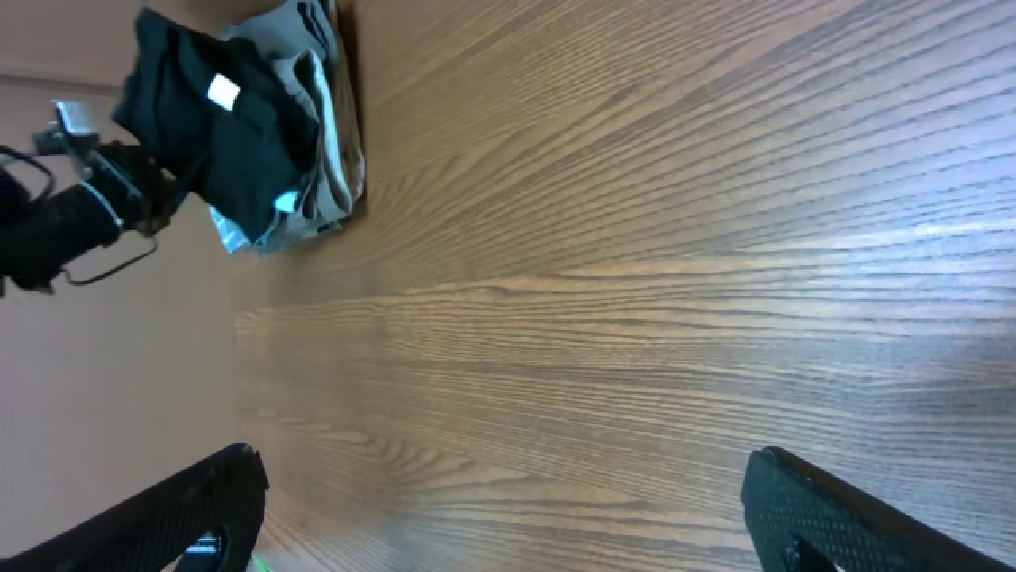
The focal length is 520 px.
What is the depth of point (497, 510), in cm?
45.6
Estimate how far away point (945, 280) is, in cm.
23.7
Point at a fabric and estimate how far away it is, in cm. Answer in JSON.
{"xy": [207, 142], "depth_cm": 56.4}
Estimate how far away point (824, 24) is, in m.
0.269
